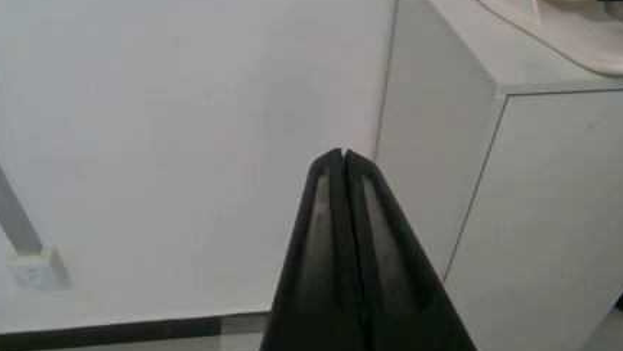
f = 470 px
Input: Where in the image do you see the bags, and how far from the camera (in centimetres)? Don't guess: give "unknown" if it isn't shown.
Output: unknown
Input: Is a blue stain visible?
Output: No.
Input: Tell me how far into the scene the cabinet seen at (568, 210) sits, measured from the camera. Measure in centimetres. Reply in plain English. Don't guess: give "unknown" if it isn't shown.
Output: That's 46.9 centimeters.
Input: Is the point at (539, 45) less than 21 centimeters from the camera?
Output: No.
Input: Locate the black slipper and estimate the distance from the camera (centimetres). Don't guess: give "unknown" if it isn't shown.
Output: unknown
